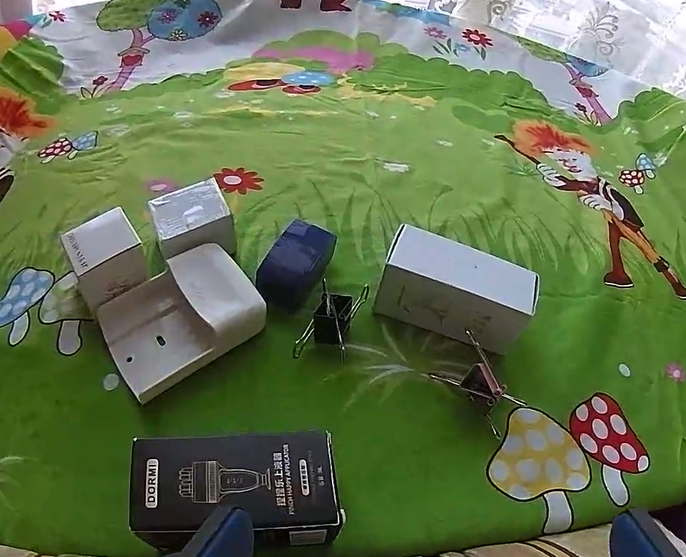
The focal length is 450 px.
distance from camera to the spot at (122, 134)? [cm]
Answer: 36.9 centimeters.
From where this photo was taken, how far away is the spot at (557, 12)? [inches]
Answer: 21.7 inches.
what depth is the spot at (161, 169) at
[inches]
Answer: 13.2 inches.
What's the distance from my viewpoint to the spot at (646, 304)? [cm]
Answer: 30.7 centimeters.
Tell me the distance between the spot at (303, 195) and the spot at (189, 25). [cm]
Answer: 38.1 centimeters.
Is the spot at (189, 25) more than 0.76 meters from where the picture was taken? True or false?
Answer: False.
